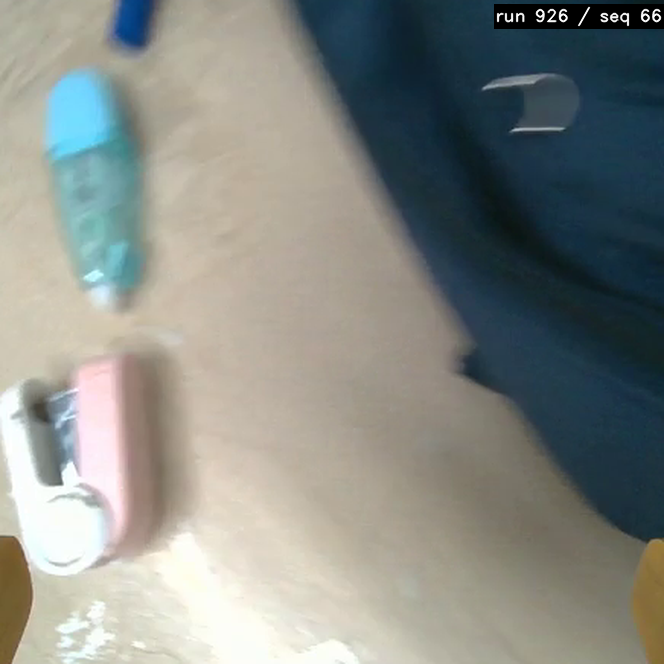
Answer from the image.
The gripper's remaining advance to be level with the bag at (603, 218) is 115 mm.
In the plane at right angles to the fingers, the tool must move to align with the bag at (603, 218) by 84 mm right and 26 mm up.
